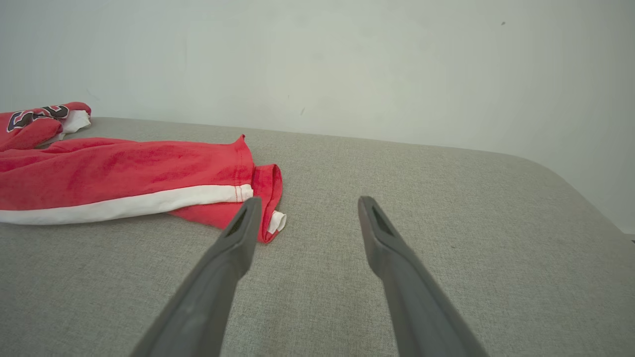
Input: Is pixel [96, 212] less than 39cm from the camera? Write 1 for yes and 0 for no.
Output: 1
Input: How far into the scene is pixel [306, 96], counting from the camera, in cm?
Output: 54.9cm
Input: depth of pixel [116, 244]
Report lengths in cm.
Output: 22.1cm
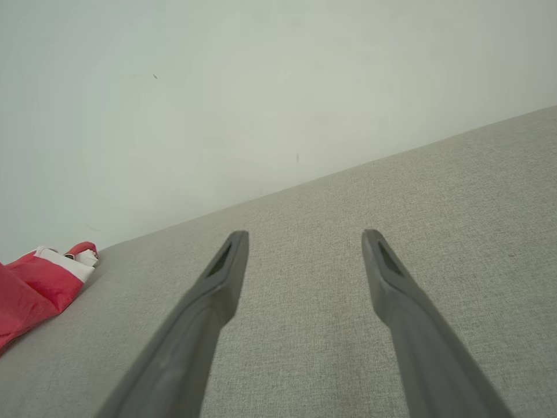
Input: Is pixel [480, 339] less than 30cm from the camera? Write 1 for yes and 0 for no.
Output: 1
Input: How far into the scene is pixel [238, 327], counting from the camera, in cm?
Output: 26.0cm
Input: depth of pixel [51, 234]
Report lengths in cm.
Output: 80.7cm
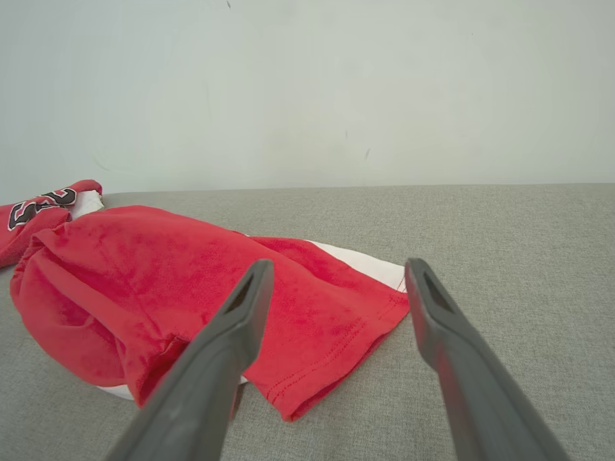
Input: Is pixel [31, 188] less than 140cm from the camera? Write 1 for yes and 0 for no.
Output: 1
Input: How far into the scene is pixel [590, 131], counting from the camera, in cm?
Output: 43.1cm
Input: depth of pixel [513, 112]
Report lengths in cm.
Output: 45.3cm
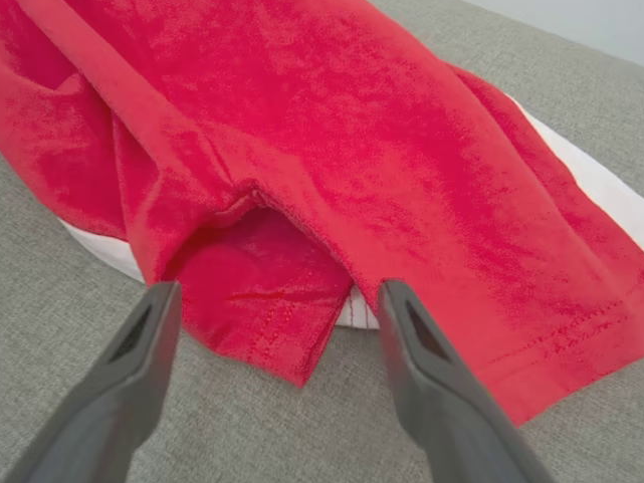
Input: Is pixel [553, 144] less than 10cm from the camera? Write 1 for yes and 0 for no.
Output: 0
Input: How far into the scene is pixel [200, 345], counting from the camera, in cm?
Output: 15.9cm
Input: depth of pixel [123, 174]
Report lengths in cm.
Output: 15.1cm
